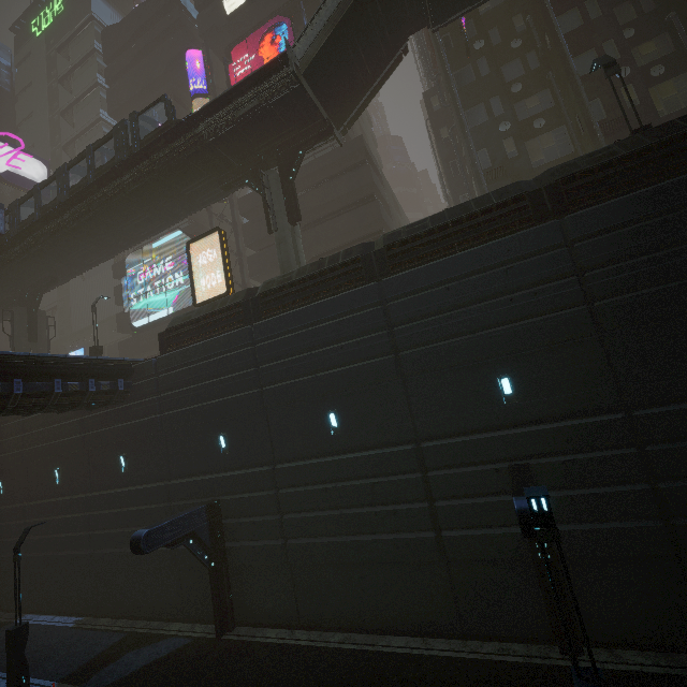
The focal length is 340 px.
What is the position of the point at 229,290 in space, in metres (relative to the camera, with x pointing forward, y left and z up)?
(17.62, 5.87, 2.73)

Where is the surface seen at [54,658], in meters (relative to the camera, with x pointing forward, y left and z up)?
(14.27, 12.01, -13.08)

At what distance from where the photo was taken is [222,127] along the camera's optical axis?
18.2m

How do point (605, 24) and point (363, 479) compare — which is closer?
point (363, 479)

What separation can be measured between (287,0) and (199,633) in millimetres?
46385

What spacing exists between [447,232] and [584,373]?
6.32 meters

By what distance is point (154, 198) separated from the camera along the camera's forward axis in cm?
2225

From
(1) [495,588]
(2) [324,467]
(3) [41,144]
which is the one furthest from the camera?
(3) [41,144]

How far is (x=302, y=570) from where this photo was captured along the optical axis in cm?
1312

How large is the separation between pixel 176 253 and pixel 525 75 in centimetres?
3048

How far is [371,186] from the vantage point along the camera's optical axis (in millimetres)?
25641

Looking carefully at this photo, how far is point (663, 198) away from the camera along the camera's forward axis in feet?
31.3

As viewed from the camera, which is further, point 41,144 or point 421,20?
point 41,144

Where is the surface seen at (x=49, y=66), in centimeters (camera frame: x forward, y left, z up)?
(5466, 4671, 4415)

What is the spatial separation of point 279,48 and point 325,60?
15296 mm

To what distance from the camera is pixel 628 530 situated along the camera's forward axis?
920 cm

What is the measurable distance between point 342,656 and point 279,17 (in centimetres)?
4051

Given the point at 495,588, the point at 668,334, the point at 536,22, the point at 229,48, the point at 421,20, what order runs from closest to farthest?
the point at 668,334 → the point at 495,588 → the point at 421,20 → the point at 536,22 → the point at 229,48

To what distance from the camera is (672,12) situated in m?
18.8

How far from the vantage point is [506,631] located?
405 inches

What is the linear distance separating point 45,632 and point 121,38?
5536cm

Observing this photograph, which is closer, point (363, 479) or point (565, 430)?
point (565, 430)

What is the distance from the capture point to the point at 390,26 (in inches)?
698
